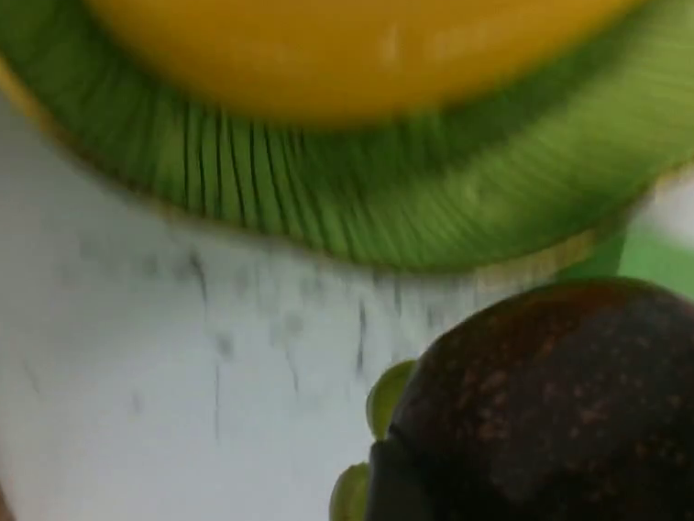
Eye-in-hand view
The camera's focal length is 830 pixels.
1. Using depth, how far is the mangosteen located at (591, 433) from pixel (4, 349)? Give it in inches. Round it.
approximately 7 inches
2. Using depth, how far is pixel (468, 397) from pixel (122, 429)? Give it in inches. Round it.
approximately 5 inches
3. Using depth, how far is pixel (401, 350) from pixel (538, 519)? Give it in inches. Round it.
approximately 5 inches
4. Using depth, how far is pixel (569, 420) from pixel (2, 223)? Give it in inches. Round it.
approximately 7 inches
5. How far is the mangosteen located at (591, 433) from me, looking through this camera? Give it in inches. Round it.
approximately 4 inches
